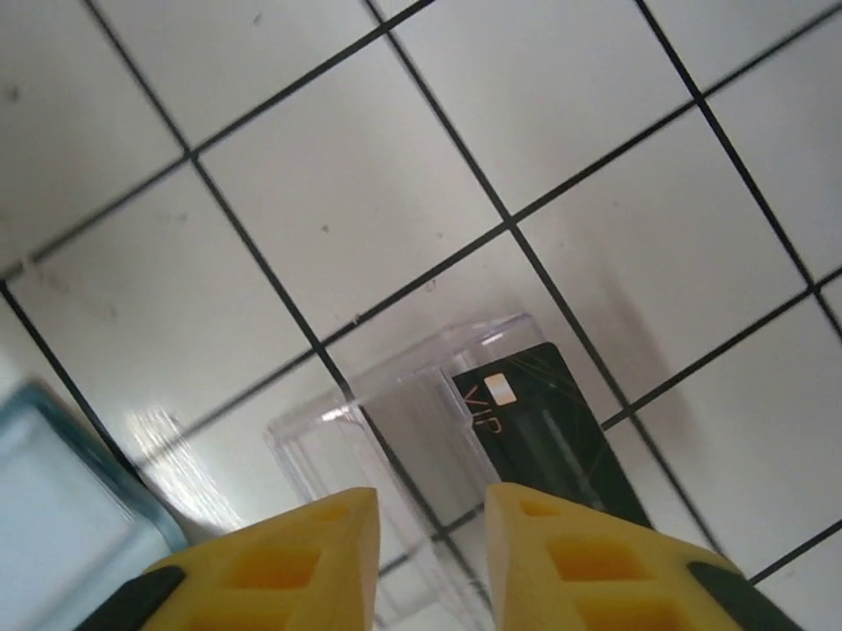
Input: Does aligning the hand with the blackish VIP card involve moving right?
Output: Yep.
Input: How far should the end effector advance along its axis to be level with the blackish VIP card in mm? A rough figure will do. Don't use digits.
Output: Seventy-three millimetres.
